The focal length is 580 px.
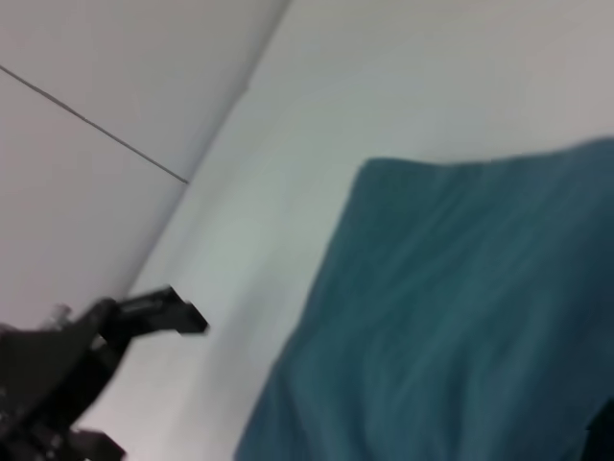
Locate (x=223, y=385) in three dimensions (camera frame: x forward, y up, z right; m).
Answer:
(0.484, -0.126, -0.074)

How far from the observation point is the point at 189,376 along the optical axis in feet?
1.77

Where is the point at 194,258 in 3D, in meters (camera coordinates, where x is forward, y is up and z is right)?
(0.676, -0.030, -0.137)

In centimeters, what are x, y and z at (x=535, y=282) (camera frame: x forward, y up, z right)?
(28.0, -2.4, 10.7)

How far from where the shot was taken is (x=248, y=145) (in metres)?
0.72

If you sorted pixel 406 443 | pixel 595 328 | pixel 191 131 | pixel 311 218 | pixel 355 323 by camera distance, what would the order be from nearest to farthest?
1. pixel 595 328
2. pixel 406 443
3. pixel 355 323
4. pixel 311 218
5. pixel 191 131

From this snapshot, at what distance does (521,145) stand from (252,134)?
43.5 cm

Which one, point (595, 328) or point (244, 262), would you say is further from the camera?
point (244, 262)

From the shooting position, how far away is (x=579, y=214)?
11.16 inches

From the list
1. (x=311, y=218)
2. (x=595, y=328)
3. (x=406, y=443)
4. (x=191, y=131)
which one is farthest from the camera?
(x=191, y=131)

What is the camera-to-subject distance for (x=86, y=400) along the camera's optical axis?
315mm

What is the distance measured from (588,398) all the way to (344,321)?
6.71 inches

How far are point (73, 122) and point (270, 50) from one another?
293 millimetres

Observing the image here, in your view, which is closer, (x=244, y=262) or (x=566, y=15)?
(x=566, y=15)

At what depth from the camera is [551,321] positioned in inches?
10.35

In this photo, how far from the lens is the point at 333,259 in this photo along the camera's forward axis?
43.1 cm

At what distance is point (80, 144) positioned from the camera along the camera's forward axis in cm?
77.2

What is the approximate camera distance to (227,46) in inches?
34.31

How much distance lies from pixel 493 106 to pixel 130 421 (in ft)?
1.49

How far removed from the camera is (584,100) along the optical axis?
329 mm

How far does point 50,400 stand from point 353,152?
31.2 centimetres

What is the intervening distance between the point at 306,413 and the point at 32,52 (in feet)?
1.99
